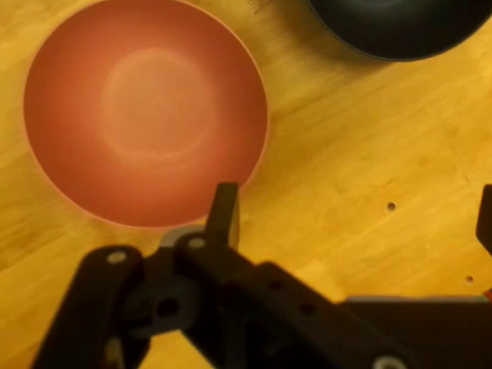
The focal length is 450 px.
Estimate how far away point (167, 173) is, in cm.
38.7
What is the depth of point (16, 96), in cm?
35.9
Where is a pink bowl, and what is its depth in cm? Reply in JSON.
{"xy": [147, 104], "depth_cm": 37.5}
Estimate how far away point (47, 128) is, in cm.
32.6
